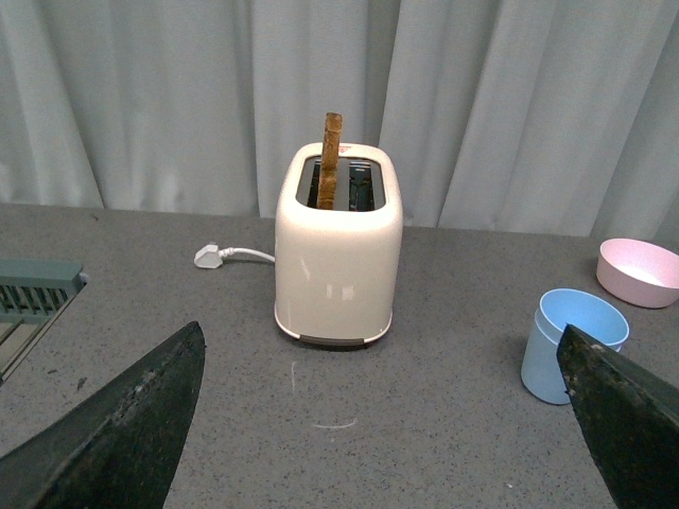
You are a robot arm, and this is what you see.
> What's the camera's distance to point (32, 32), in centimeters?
56.3
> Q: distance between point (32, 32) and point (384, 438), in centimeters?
67.5
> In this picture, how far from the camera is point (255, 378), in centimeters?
43.5
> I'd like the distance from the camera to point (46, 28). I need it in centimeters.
56.8
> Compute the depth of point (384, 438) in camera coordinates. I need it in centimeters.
38.7
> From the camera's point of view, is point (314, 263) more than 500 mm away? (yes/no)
no
